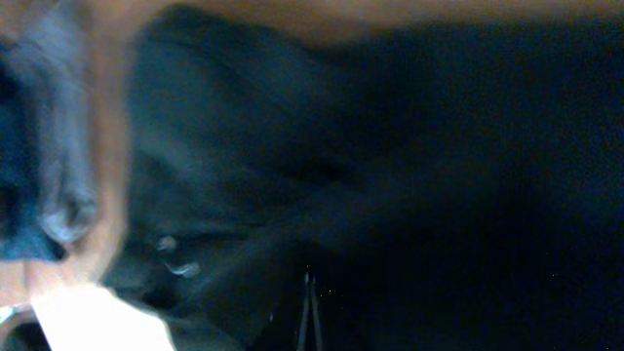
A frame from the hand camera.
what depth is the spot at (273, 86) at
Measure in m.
approximately 0.14 m

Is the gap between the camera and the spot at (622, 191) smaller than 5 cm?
no

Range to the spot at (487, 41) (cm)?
approximately 10 cm

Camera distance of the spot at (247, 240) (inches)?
approximately 6 in

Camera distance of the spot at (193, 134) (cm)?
approximately 16 cm

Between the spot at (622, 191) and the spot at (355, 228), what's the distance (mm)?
approximately 78 mm

